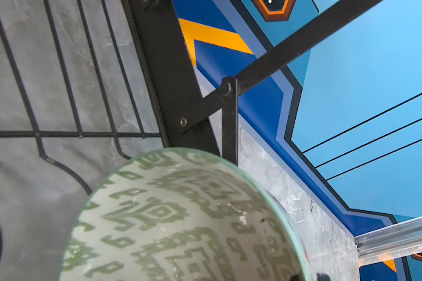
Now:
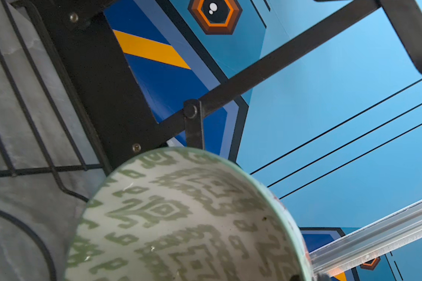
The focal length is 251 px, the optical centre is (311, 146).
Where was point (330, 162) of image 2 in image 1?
[382, 146]
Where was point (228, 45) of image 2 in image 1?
[285, 30]
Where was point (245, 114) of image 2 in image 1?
[299, 95]
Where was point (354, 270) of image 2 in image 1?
[404, 259]
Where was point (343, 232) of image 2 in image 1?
[395, 220]
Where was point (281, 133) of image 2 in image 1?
[332, 114]
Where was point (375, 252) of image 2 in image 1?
out of view
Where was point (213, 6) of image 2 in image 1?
out of view
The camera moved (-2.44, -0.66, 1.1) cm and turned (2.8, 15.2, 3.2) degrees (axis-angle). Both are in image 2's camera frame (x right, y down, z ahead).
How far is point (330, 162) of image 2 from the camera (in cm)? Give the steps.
Match in image 1: (382, 146)
Lens distortion: small
Corrected for the turn = (382, 146) rotated by (-2.8, -15.2, -3.2) degrees = (314, 156)
Disparity in x = 314 - 330 = -16 px
Pixels from centre = 314 - 311 = 3 px
Depth = (focal length * move right - pixels from centre * move ahead) / disparity = (251 * (-2.44) - 3 * 1.1) / (-16) = (-612.44 - 3.3) / (-16) = -615.74 / (-16) = 38.5 cm
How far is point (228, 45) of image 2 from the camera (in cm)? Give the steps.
Match in image 1: (285, 30)
Lens distortion: small, but non-square pixels can throw off triangulation
Depth by eye: about 25.9 cm
